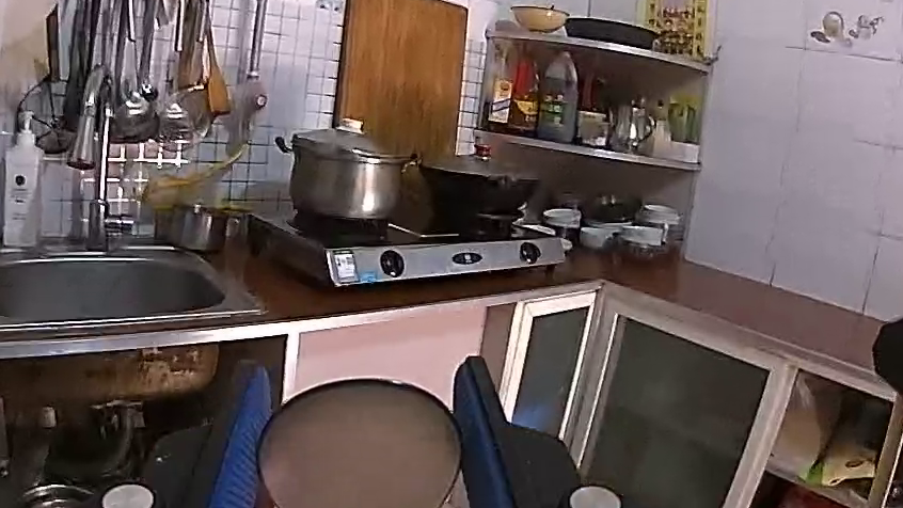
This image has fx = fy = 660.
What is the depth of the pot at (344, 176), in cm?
139.8
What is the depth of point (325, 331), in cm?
122.8
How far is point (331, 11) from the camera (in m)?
1.696
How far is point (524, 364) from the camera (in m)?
1.543
